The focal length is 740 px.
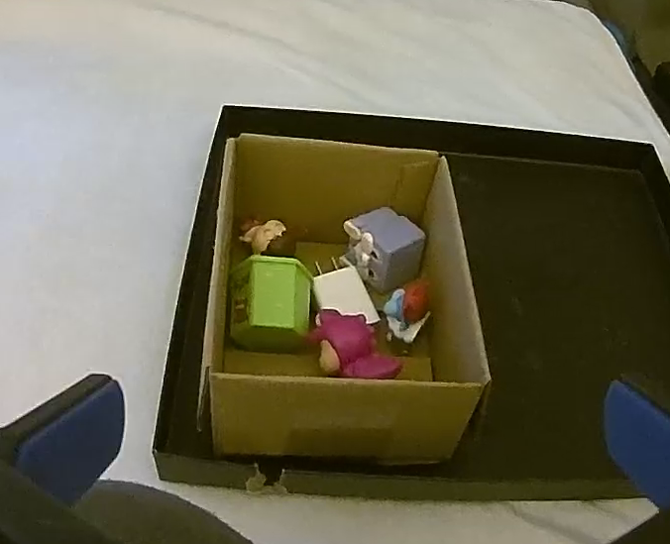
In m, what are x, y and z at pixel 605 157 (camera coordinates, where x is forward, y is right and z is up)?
(0.670, 0.258, 0.108)

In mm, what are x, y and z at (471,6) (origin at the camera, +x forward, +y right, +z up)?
(848, 164, 321)

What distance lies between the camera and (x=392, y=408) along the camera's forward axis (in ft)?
1.306

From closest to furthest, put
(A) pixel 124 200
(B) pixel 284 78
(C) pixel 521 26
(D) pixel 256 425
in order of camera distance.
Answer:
(D) pixel 256 425 → (A) pixel 124 200 → (B) pixel 284 78 → (C) pixel 521 26

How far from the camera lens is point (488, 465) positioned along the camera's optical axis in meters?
0.471

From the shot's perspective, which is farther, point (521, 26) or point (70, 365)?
point (521, 26)

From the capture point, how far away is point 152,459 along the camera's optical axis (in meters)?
0.447

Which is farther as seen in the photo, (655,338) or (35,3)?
(35,3)

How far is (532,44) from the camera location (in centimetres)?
80.5

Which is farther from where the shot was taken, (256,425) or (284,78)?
(284,78)

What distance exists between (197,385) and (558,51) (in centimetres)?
57.5

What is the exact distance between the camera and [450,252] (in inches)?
18.90

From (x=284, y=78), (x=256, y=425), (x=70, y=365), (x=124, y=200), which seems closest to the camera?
(x=256, y=425)

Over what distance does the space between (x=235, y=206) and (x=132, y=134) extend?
0.168m

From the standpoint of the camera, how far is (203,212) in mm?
574

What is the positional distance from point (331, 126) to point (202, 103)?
12.9 centimetres

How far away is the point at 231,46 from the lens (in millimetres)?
743

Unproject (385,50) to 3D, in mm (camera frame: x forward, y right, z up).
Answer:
(767, 53, 237)

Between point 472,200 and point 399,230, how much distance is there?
13.1 centimetres

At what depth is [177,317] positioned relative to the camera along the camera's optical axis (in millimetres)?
498

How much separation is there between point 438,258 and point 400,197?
0.198 feet

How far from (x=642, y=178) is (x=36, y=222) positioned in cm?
55.2

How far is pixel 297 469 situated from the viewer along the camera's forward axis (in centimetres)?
44.5
